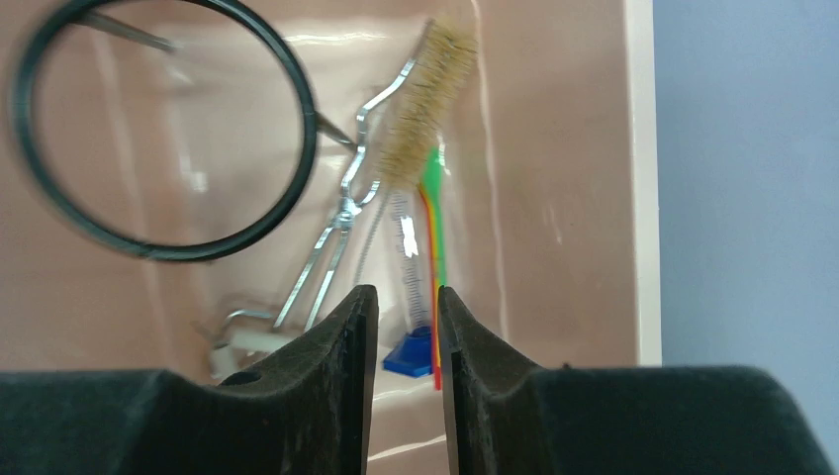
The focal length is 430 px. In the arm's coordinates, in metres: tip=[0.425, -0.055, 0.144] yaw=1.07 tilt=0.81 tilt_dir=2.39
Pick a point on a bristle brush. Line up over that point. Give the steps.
Bristle brush: at (426, 108)
Spot straight below the gripper: (365, 253)
Error right in the image ≈ 0.027 m
Error up in the image ≈ 0.079 m
Image right, in the arm's axes = (cos(yaw), sin(yaw)) = (cos(1.07), sin(1.07)) = (0.480, 0.877)
Image up, in the arm's axes = (-sin(yaw), cos(yaw)) = (-0.877, 0.480)
Move = error right * image right + error up * image up = 0.027 * (0.480, 0.877) + 0.079 * (-0.877, 0.480) = (-0.056, 0.062) m
New position = tip + move = (0.425, -0.055) + (-0.056, 0.062) = (0.369, 0.007) m
Length of the move = sqrt((-0.056)^2 + 0.062^2) = 0.084 m
Lined up to begin with (within 0.02 m)? 0.084 >= 0.02, so no
